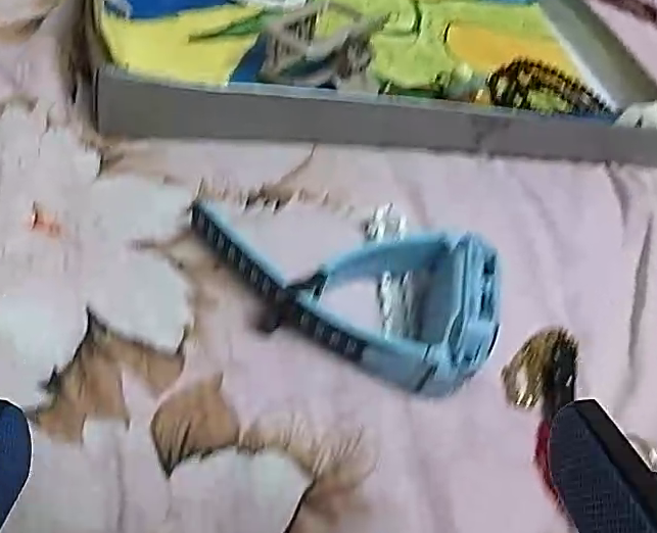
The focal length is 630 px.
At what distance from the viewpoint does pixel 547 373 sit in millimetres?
235

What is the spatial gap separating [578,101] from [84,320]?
12.95 inches

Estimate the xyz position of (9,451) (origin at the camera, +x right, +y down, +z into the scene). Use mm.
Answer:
(-55, 33, 96)

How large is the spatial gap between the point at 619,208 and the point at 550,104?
82mm

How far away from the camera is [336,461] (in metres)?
0.18

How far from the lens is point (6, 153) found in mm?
218

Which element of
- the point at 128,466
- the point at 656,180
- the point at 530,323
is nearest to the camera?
the point at 128,466

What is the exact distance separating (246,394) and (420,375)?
0.06 metres

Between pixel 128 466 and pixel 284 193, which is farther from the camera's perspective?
pixel 284 193

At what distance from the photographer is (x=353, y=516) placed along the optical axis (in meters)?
0.17

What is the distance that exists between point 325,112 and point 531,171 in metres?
0.12

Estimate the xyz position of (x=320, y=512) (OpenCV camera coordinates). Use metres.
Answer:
(-0.002, 0.071, 0.172)

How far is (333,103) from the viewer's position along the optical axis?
0.26 metres

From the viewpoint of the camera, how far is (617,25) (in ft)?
1.66

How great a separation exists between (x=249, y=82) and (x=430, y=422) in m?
0.18

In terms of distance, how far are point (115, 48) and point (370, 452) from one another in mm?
177

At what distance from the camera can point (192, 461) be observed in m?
0.17

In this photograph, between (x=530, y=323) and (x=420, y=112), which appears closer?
(x=530, y=323)

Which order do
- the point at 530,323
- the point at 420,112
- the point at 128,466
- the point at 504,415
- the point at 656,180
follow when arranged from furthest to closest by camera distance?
1. the point at 656,180
2. the point at 420,112
3. the point at 530,323
4. the point at 504,415
5. the point at 128,466

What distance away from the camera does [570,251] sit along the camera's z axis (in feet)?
0.94

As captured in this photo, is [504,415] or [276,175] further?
[276,175]

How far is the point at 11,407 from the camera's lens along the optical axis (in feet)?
0.33

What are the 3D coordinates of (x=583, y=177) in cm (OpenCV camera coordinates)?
(14.4, -4.8, 33.0)
